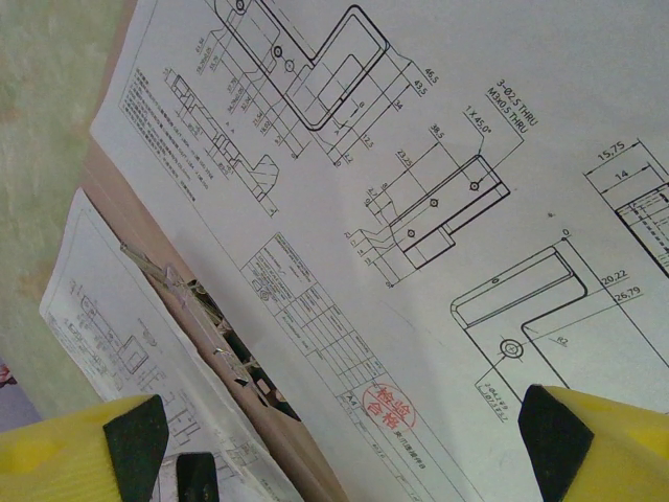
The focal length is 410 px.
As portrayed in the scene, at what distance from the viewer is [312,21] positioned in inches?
5.24

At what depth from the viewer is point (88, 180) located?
0.827ft

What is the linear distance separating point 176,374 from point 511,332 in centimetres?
23.2

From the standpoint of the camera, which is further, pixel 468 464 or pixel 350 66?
pixel 468 464

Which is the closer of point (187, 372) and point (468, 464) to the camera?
point (468, 464)

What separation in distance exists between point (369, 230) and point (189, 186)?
0.325 feet

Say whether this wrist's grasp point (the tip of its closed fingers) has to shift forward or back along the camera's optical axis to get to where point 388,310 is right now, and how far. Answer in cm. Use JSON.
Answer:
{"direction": "forward", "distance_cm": 6.7}

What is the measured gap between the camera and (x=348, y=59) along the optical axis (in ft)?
0.430

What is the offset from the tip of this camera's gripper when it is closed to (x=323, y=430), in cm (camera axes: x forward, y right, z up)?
(11.9, -0.9, -5.7)

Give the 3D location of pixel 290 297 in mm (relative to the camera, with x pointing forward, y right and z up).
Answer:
(188, -22, -21)

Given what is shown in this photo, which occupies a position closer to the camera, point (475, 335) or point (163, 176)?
point (475, 335)

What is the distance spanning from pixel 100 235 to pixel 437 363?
0.229m

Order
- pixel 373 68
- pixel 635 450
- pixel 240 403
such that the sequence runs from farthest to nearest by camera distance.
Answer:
pixel 240 403
pixel 373 68
pixel 635 450

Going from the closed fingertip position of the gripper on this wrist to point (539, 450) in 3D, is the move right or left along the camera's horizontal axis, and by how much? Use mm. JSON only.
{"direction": "right", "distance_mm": 42}

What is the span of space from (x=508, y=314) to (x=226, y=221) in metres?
0.129

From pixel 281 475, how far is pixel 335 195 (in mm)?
190

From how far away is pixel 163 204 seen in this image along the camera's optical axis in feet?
0.708

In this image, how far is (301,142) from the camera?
0.153m

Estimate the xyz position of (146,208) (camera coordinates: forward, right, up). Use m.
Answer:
(0.227, -0.107, 0.024)

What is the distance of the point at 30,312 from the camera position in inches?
16.43

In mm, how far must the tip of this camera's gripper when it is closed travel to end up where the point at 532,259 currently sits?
73

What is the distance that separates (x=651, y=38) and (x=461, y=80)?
0.142 feet

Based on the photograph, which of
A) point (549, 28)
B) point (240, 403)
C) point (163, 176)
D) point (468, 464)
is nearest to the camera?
point (549, 28)

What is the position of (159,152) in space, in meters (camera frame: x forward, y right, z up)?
(0.201, -0.089, 0.049)

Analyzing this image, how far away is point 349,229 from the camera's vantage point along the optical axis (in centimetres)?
15.6

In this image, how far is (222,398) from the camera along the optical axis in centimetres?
25.8

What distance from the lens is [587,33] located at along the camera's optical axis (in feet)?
0.318
